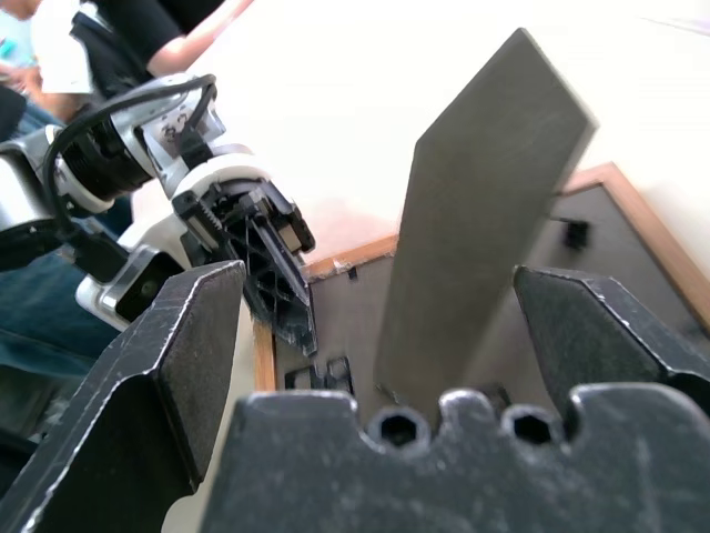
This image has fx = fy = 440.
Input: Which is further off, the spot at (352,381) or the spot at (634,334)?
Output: the spot at (352,381)
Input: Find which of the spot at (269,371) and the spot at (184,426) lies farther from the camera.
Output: the spot at (269,371)
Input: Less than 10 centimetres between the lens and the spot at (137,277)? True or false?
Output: false
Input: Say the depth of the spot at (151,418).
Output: ~6.0 centimetres
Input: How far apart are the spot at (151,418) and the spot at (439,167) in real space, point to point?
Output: ~10.8 centimetres
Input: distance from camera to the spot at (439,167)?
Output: ~13.7 centimetres
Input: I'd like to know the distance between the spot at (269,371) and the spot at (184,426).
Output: ~18.9 centimetres
